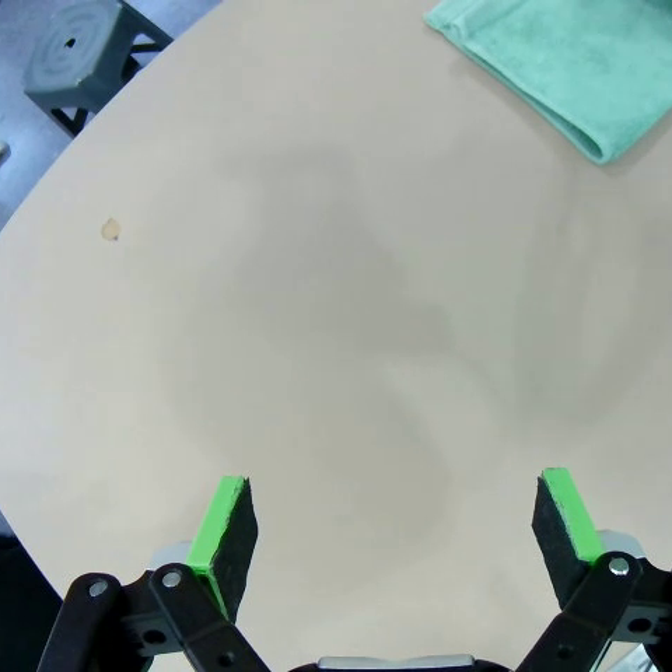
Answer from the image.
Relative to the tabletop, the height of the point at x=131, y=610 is 9.3 inches.
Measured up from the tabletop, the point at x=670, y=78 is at 0.0 inches.
